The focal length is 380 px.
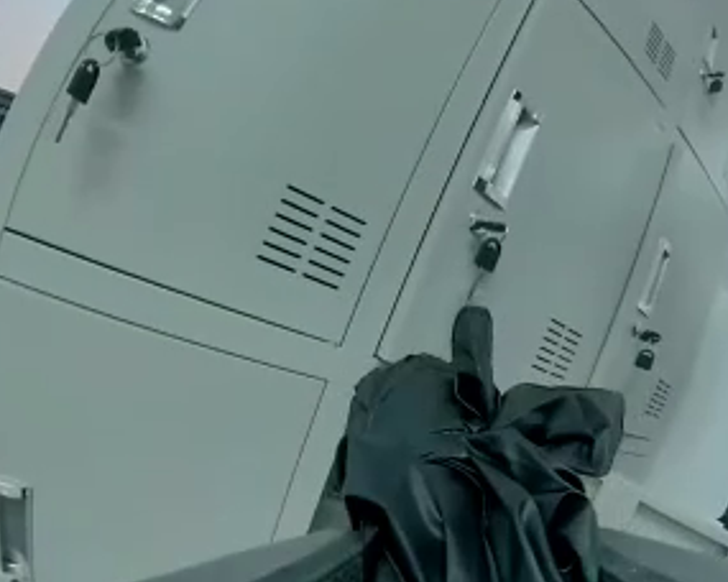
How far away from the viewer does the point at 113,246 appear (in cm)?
26.2

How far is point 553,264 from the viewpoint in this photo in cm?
38.3

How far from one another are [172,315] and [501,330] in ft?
0.966

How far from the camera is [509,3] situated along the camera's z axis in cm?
32.6

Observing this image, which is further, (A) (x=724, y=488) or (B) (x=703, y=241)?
(A) (x=724, y=488)

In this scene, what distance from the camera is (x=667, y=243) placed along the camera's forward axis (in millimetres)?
451

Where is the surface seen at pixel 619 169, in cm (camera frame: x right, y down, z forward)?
(30.3, -16.0, 40.0)

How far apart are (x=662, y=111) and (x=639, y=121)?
6.8 cm

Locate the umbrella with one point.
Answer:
(473, 514)

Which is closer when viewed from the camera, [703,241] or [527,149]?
[527,149]

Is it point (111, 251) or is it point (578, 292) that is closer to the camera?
point (111, 251)

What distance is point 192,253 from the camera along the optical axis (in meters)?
0.280

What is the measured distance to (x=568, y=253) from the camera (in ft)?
1.273

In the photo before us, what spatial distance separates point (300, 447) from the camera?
32.3 cm

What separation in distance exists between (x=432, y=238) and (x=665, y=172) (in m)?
0.394

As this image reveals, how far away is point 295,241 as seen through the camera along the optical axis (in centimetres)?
30.1

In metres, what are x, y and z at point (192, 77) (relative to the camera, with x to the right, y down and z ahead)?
(-0.125, -0.151, 0.263)

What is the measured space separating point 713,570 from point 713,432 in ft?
2.463
